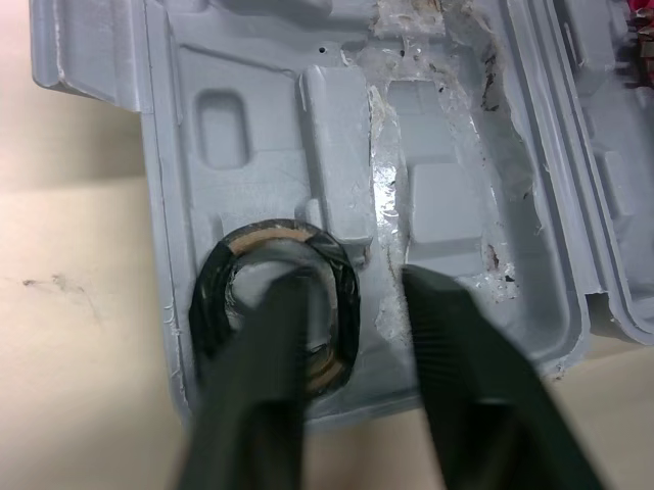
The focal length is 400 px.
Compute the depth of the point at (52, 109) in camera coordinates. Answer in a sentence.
Relative to the camera, the point at (52, 109) sits at a depth of 11.6 cm.
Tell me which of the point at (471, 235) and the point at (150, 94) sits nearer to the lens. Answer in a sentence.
Checking the point at (471, 235) against the point at (150, 94), the one with less depth is the point at (150, 94).
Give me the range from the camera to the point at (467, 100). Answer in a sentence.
In camera coordinates, the point at (467, 100) has a depth of 14.2 cm.
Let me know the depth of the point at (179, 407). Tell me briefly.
The point at (179, 407) sits 9.4 cm from the camera.
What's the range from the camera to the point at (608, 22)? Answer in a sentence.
From where the picture was taken, the point at (608, 22) is about 15.5 cm away.
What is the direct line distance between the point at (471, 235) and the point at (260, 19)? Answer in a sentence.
The direct distance between the point at (471, 235) and the point at (260, 19) works out to 9.7 cm.
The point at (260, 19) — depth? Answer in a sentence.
The point at (260, 19) lies at roughly 12.4 cm from the camera.
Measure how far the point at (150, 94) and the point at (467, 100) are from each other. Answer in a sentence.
The segment joining the point at (150, 94) and the point at (467, 100) has a length of 10.4 cm.
